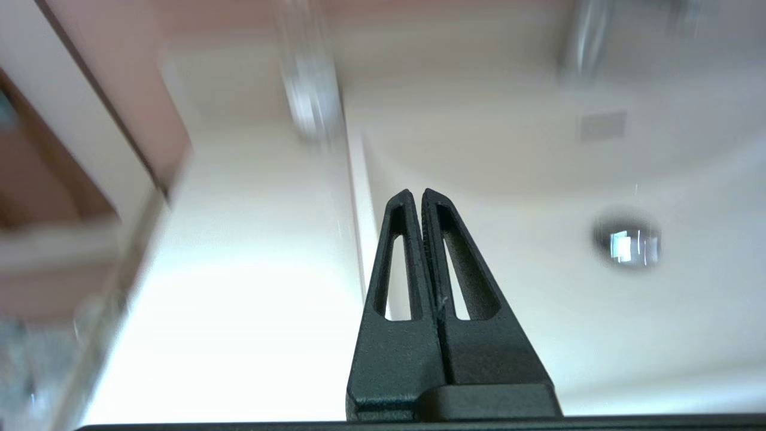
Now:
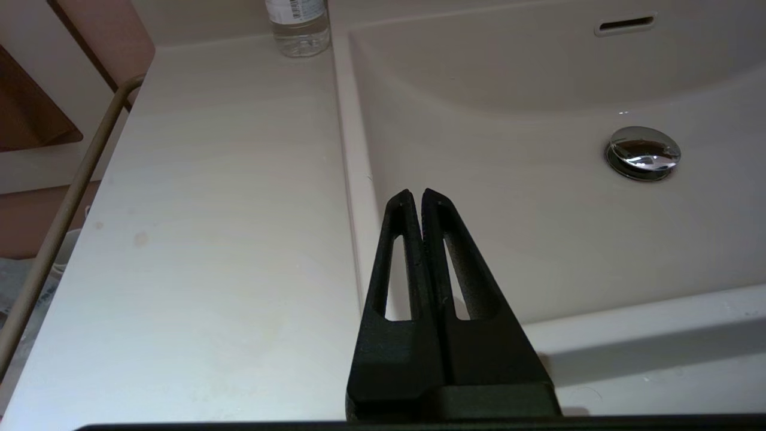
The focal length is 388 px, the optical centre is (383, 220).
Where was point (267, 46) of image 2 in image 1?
[288, 137]
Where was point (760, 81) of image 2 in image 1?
[727, 169]
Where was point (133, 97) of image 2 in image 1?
[168, 182]
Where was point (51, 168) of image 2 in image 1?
[84, 238]
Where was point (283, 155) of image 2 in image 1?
[302, 242]
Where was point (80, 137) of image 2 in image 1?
[113, 212]
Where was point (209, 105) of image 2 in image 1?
[236, 192]
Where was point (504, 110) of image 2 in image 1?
[500, 194]
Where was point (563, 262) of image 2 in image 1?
[557, 341]
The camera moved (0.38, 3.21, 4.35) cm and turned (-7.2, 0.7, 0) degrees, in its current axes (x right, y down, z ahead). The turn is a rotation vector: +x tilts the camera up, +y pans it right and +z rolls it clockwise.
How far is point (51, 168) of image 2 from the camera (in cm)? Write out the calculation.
Match in image 1: (84, 238)
Lens distortion: small
With the camera's turn undone = (84, 238) rotated by (7.2, -0.7, 0) degrees = (76, 189)
Parallax in x = 76 - 51 = 25 px
Pixels from centre = 76 - 383 = -307 px
Depth = (focal length * move right - pixels from centre * move ahead) / parallax = (388 * 0.38 - (-307) * 4.35) / 25 = (147.44 - (-1335.45)) / 25 = 1482.89 / 25 = 59.3 cm
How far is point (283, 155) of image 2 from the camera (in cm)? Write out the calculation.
Match in image 1: (302, 242)
Lens distortion: small
With the camera's turn undone = (302, 242) rotated by (7.2, -0.7, 0) degrees = (297, 193)
Parallax in y = 193 - 155 = 38 px
Pixels from centre = 193 - 220 = -27 px
Depth = (focal length * move down - pixels from centre * move ahead) / parallax = (388 * 3.21 - (-27) * 4.35) / 38 = (1245.48 - (-117.45)) / 38 = 1362.93 / 38 = 35.9 cm
